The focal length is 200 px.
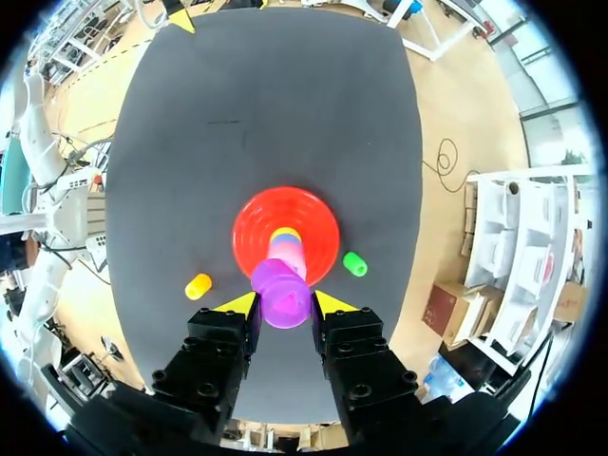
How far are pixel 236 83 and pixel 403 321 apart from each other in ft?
5.29

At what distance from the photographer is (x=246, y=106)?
0.31 meters

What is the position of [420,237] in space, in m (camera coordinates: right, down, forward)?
(0.824, 0.103, 1.110)

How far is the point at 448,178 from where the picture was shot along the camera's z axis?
1.06m

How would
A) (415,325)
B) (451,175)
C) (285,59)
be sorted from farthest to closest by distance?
(415,325)
(451,175)
(285,59)

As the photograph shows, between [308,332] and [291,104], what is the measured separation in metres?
0.42

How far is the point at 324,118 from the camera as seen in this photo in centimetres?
30.9

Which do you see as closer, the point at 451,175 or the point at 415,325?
the point at 451,175

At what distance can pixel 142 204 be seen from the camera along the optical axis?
1.062 feet

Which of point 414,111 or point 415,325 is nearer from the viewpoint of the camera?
point 414,111

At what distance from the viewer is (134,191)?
321 mm

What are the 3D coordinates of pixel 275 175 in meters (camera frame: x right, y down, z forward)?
(-0.027, -0.076, 0.319)

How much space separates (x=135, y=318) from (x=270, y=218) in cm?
45.9

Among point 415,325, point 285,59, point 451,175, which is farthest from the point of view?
point 415,325

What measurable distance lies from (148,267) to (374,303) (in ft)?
1.53

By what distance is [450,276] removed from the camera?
1146mm

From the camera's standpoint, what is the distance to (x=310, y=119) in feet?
1.01

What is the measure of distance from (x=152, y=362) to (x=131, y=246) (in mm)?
374

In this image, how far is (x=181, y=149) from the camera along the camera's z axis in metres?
0.31

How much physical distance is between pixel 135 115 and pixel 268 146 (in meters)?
0.34

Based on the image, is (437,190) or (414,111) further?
(437,190)

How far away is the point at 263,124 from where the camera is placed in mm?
310

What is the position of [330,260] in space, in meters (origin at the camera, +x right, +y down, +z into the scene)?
(0.059, 0.061, 0.311)
